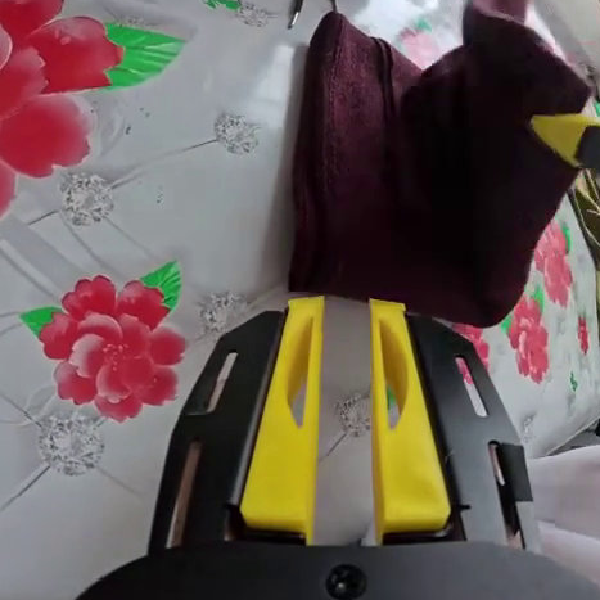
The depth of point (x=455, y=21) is 53 centimetres.
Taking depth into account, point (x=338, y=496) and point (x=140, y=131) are 28 centimetres apart.
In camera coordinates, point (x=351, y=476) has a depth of 25 centimetres.
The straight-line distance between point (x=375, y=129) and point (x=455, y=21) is 51 centimetres.
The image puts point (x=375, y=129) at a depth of 29 centimetres.
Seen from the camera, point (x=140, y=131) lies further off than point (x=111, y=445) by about 4 centimetres.
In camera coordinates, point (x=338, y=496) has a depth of 24 centimetres.
